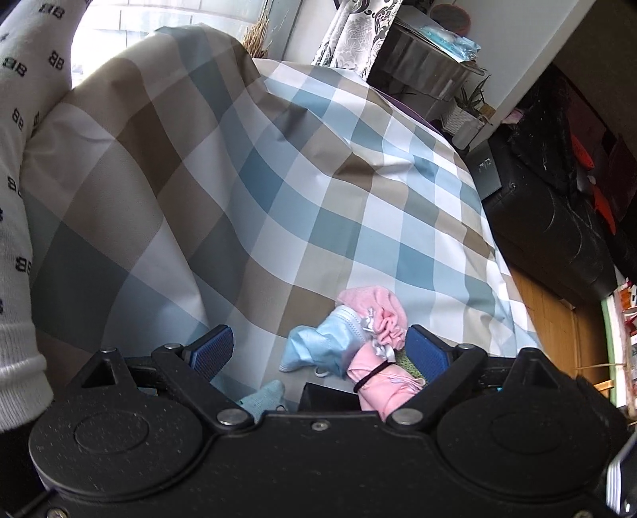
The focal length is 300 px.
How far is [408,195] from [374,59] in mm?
455

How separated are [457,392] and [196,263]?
0.228 m

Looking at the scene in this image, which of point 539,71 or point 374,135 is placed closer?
point 374,135

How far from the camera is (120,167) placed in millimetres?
149

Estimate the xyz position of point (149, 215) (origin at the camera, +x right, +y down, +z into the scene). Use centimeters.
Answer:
(-11.4, -2.9, 17.2)

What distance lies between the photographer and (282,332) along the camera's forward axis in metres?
0.308

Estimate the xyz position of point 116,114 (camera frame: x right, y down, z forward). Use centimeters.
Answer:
(-13.5, -9.6, 14.4)

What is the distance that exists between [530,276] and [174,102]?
4.969ft

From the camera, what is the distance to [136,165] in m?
0.161

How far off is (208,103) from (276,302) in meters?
0.222

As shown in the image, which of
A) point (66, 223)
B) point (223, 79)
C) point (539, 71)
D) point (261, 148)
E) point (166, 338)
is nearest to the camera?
point (66, 223)

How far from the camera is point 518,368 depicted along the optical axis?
2.97 inches

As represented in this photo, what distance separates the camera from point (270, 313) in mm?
312

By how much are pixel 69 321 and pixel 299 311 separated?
0.237 meters

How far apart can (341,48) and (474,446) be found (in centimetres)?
94.0

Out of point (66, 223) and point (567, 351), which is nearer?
point (66, 223)

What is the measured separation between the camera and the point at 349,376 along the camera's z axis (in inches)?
10.24

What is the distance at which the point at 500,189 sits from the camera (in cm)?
87.9

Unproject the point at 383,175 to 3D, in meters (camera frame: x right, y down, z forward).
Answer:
(0.105, -0.139, 0.471)

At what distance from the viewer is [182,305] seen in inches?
7.68

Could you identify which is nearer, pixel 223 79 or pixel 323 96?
pixel 223 79

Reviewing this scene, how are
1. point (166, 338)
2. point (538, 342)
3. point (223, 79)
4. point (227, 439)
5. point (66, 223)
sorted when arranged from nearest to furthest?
1. point (227, 439)
2. point (66, 223)
3. point (166, 338)
4. point (223, 79)
5. point (538, 342)

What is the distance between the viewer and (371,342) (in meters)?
0.259
